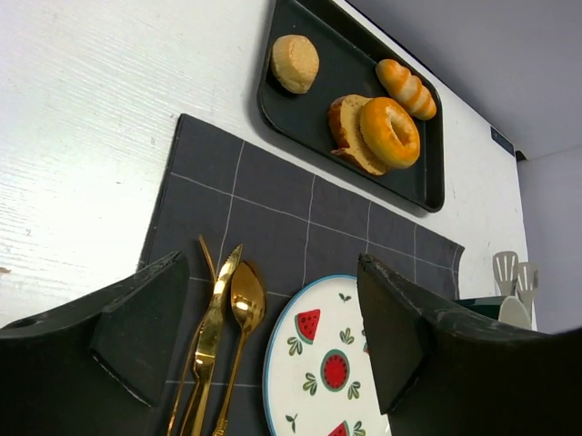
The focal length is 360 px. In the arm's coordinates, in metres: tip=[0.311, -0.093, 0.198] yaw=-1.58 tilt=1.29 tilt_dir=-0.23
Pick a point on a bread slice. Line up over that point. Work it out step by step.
Bread slice: at (344, 109)
Where the gripper would land: (142, 299)
Offset right in the picture ≈ 0.207 m
Offset up in the picture ≈ 0.250 m
Picture right, in the arm's axes = (cos(yaw), sin(yaw)) = (cos(-1.58), sin(-1.58)) = (-0.009, -1.000)
Picture up, in the arm's axes = (-sin(yaw), cos(yaw)) = (1.000, -0.009)
Move = offset right · picture right + offset up · picture up = 0.207 · (-0.009, -1.000) + 0.250 · (1.000, -0.009) = (0.248, -0.209) m
New position = tip + move = (0.311, -0.093) + (0.248, -0.209) = (0.559, -0.302) m
Length of the move = √(0.248² + (-0.209)²) = 0.324 m
Lined up to begin with (within 0.02 m)? 0.324 ≥ 0.02, so no
